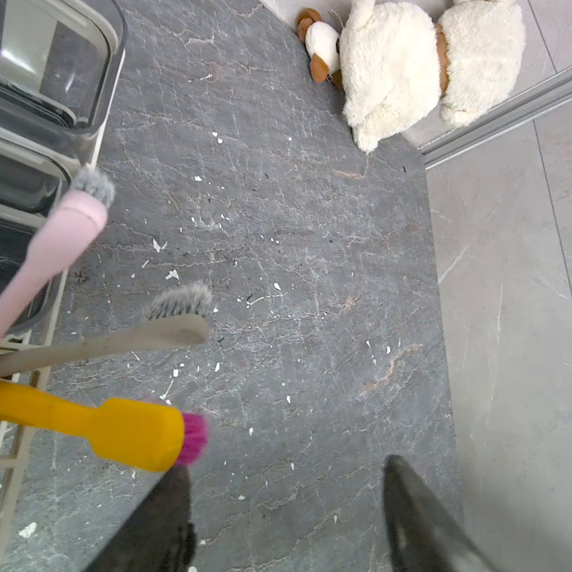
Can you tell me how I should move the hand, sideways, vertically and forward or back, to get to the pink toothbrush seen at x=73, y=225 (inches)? left 2.0 inches / up 2.5 inches / forward 0.6 inches
